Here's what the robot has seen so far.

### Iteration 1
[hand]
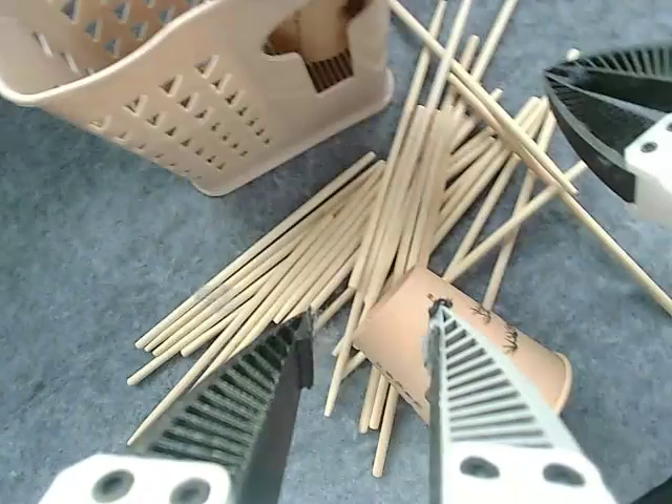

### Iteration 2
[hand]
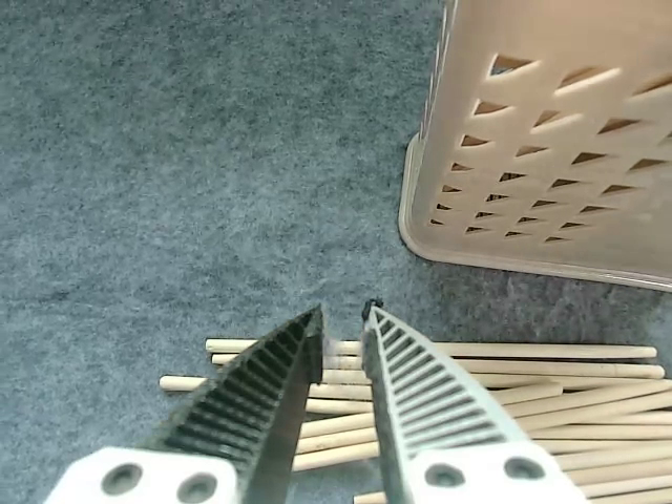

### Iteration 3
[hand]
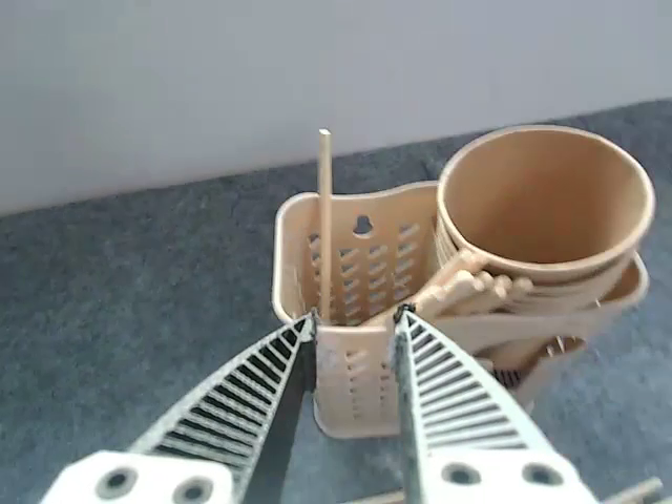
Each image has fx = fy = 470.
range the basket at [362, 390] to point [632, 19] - 39.7 cm
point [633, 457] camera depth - 28.7 cm
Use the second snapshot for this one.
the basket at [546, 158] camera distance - 13.5 cm
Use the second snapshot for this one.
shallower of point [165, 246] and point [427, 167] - point [427, 167]
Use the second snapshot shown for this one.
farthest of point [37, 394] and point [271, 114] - point [271, 114]
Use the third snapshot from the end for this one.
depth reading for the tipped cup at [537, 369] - 20.9 cm
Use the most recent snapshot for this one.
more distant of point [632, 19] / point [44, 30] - point [632, 19]
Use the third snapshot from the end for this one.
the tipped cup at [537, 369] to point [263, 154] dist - 19.0 cm
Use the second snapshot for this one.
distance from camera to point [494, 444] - 7.9 cm
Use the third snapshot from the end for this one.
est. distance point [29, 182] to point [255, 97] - 21.4 cm
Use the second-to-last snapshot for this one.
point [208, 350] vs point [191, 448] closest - point [191, 448]
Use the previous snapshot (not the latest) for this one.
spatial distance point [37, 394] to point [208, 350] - 7.7 cm
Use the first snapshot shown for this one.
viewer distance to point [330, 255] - 28.5 cm
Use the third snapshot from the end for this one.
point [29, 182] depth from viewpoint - 33.6 cm
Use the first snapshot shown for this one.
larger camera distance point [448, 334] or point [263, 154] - point [263, 154]
